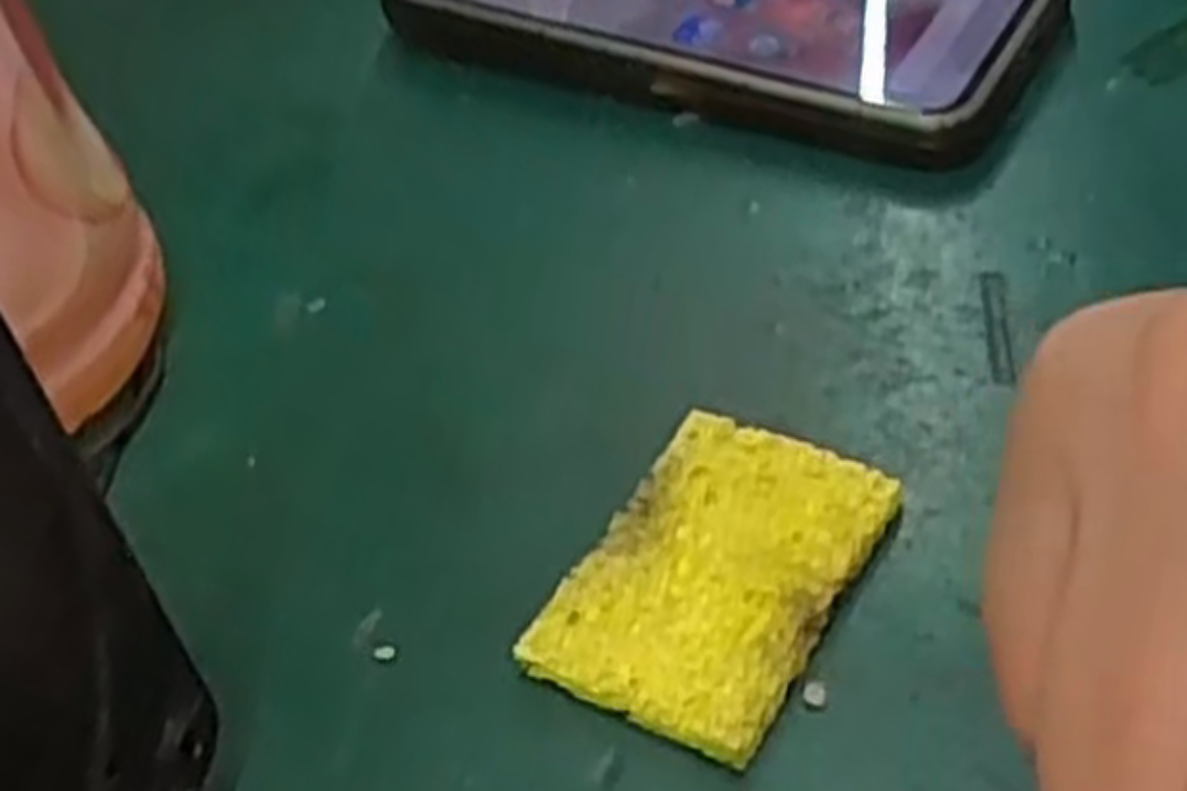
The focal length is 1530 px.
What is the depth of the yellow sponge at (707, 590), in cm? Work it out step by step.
Edges: (804, 440), (634, 725)
Real span ≈ 5.3 cm
Span in the image = √((804 - 634)² + (725 - 440)²) = 332 px
Depth = focal length × real span / span in the image = 1530 × 5.3 / 332 = 24.4 cm
